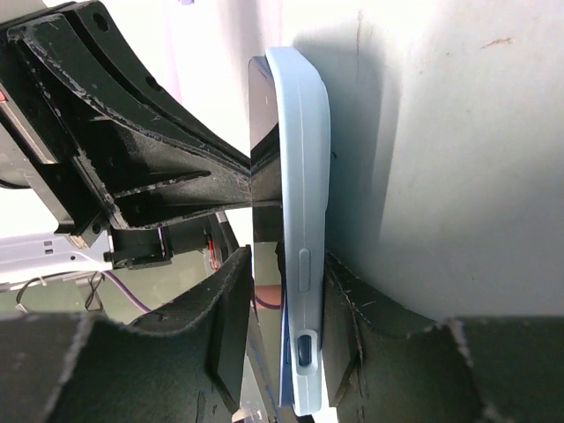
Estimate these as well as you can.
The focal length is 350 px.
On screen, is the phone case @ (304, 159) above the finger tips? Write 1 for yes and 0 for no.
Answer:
1
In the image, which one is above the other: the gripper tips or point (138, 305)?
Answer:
the gripper tips
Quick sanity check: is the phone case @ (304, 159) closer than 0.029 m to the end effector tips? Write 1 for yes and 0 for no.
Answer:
0
